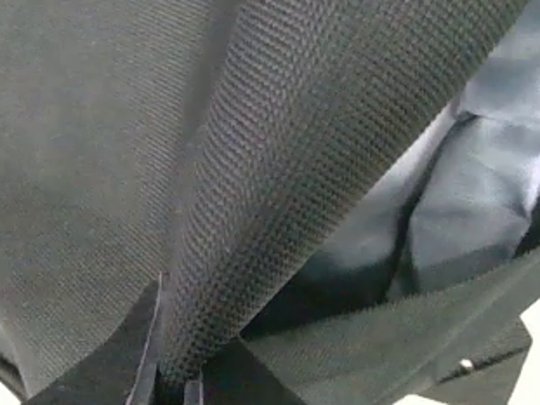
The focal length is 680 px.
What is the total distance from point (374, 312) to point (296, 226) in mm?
78

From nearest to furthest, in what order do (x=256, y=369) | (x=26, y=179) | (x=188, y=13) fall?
1. (x=256, y=369)
2. (x=188, y=13)
3. (x=26, y=179)

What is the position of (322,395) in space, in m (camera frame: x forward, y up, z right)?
(0.183, -0.052, 0.014)

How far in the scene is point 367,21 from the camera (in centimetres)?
10.1

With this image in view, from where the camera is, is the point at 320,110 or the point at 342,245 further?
the point at 342,245

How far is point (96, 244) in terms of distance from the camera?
0.206 m

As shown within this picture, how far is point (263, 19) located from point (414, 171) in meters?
0.103

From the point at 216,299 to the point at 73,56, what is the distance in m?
0.129

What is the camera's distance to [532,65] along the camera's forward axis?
0.616 feet

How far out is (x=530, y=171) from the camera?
19.2 centimetres

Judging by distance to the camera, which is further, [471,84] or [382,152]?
[471,84]

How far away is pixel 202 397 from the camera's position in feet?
0.275

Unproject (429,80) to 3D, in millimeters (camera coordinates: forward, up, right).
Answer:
(106, 19, 24)

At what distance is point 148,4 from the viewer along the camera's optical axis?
0.192m

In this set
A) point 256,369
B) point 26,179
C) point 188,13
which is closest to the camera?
point 256,369

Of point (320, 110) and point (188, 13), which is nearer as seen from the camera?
point (320, 110)

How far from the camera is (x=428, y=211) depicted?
0.663ft

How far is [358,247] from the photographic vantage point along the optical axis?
20.4cm

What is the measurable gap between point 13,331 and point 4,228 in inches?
1.37

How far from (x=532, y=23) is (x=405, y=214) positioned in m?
0.062

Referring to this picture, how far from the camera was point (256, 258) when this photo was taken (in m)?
0.107

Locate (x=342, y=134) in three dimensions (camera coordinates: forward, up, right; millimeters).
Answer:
(105, 10, 11)

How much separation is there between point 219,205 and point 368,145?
25 millimetres
